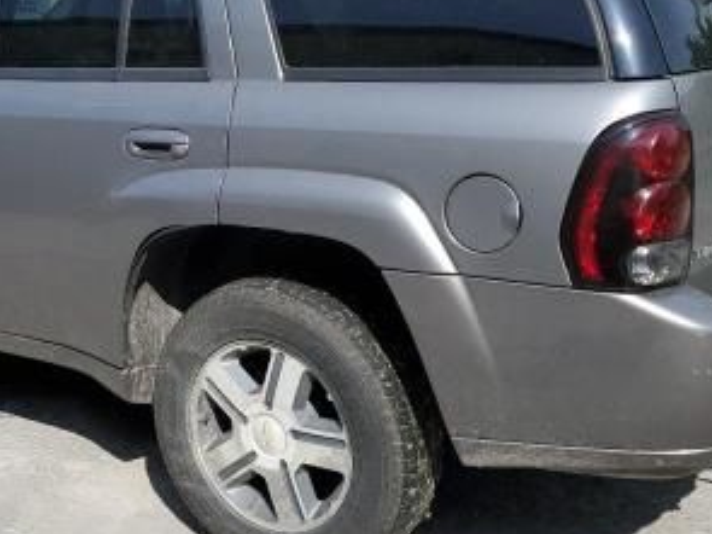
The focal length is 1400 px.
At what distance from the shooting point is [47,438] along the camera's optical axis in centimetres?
467

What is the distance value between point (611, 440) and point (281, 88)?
3.87 ft

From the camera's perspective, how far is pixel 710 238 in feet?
10.8

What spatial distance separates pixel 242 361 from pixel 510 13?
118cm

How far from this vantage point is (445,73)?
333cm

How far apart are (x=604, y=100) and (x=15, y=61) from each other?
1.87 metres

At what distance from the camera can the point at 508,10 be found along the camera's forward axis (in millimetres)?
3278

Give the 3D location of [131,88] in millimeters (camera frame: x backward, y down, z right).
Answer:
(-3811, -494, -620)

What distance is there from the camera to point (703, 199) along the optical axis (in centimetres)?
325

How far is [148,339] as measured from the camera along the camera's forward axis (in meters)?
3.99

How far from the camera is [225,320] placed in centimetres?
365

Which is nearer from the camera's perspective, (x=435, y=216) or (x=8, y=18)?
(x=435, y=216)

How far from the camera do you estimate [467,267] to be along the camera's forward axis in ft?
10.7

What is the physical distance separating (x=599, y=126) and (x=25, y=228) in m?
1.77

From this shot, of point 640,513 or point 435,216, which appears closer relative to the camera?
point 435,216

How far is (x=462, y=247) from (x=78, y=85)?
1.32m

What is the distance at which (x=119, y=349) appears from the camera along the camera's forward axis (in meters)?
3.97

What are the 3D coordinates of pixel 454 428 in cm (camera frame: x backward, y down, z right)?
(-340, 39, 23)

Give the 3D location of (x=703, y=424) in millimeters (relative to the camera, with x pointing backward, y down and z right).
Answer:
(-3204, 346, 767)

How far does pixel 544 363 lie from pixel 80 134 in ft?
4.85
